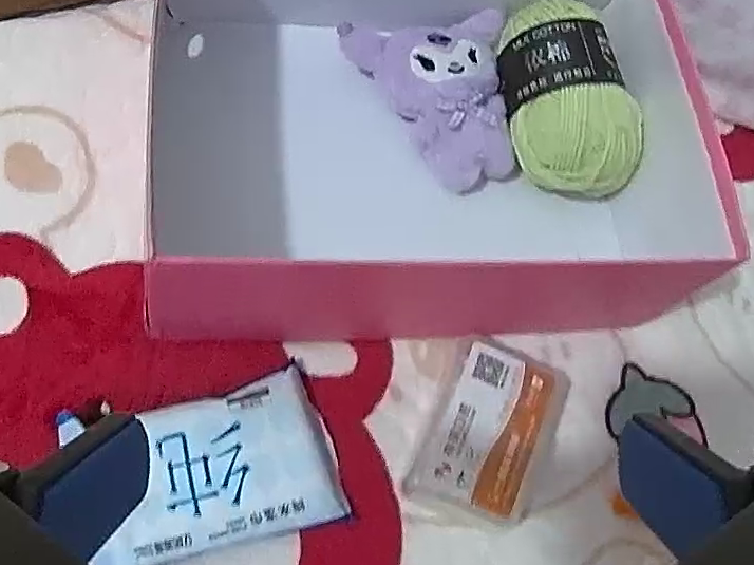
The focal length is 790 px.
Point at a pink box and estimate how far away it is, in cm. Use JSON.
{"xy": [430, 295], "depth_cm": 34.8}
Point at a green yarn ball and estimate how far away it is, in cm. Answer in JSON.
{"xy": [567, 106], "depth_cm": 42.5}
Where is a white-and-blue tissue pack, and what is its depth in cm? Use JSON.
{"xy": [230, 474], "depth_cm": 34.7}
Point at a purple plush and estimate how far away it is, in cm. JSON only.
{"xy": [447, 89], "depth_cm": 44.6}
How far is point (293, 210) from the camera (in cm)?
42.9
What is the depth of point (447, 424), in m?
0.375
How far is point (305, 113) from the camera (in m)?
0.456
